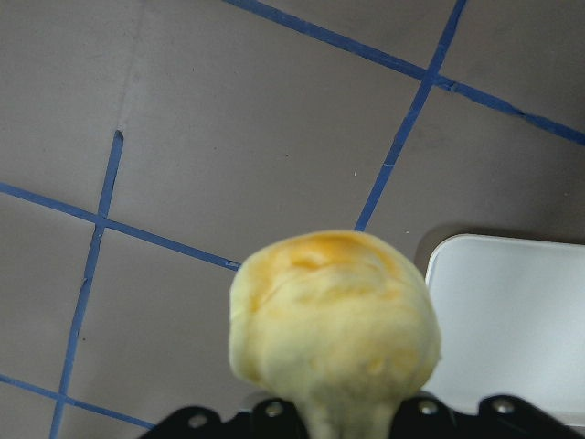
Can you tell me whether the spot at (107, 325) or the spot at (357, 369) is closer to the camera?
spot at (357, 369)
Tell me how far into the scene the spot at (518, 84) sits, measured from the camera. Give it in cm.
37.0
Report the point-to-point distance between the spot at (66, 207) and the spot at (209, 319). Give it in cm.
18.5
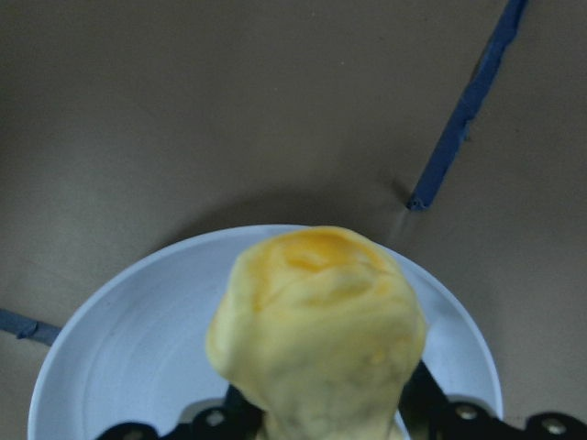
Can you tell me whether the spot at (541, 425) or the spot at (141, 366) is closer to the camera?
spot at (541, 425)
Tell me how far into the scene the spot at (367, 106) sits, measured from the camera. Give it in cm.
18.3
Report the point-to-point distance between the spot at (384, 182) and the spot at (141, 366). Give it in cm.
13.7
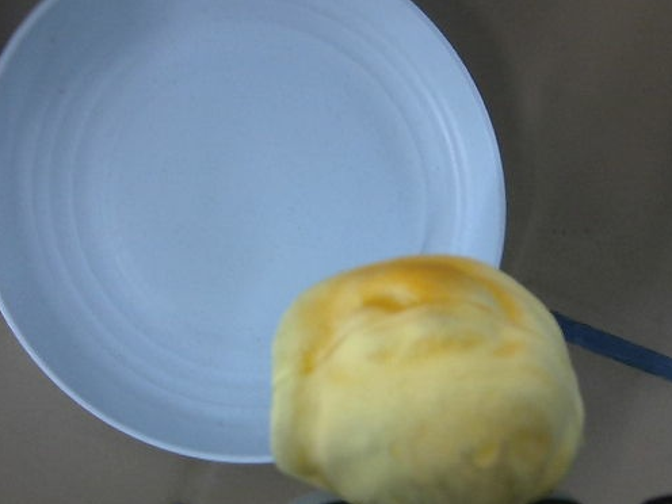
Can you tell me whether the spot at (140, 81) or the spot at (128, 455) is closer to the camera?
spot at (140, 81)
Tell me how far into the scene the spot at (91, 268) sits, measured from the camera. Give it in cm.
26.3
Report the point-to-point distance between the spot at (140, 81) and the spot at (537, 98). Give it in cm.
15.7
